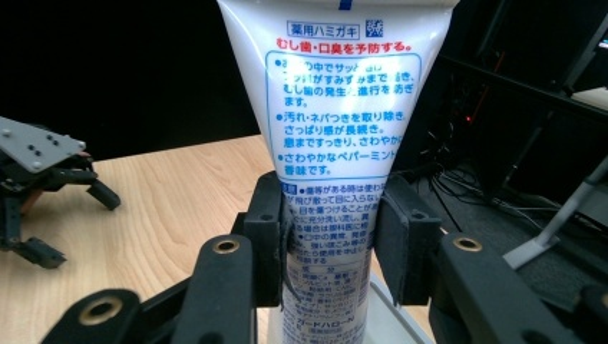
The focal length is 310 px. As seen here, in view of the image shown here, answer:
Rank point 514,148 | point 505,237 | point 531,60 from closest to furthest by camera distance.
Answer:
point 531,60, point 505,237, point 514,148

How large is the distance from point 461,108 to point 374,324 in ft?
5.589

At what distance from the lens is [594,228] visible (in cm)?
160.5

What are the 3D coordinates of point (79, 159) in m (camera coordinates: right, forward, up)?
(-0.274, 0.378, 0.015)

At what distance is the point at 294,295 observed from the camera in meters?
0.097

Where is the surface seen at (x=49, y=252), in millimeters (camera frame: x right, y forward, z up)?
(-253, 309, -81)

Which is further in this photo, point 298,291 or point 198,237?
point 198,237

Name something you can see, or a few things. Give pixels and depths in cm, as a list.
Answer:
- tube [337,108]: 7.7 cm

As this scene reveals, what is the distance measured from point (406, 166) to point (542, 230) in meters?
0.659

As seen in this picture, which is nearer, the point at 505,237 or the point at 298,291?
the point at 298,291

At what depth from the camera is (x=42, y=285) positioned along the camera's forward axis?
0.309 metres

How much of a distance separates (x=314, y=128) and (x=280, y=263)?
0.114 ft

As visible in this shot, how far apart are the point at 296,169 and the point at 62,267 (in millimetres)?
368

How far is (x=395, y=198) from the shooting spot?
84 millimetres

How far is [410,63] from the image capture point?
0.076 metres

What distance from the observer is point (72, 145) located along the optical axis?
0.324m

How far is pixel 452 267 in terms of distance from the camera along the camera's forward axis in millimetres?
63

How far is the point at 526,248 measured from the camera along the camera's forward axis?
4.539 feet
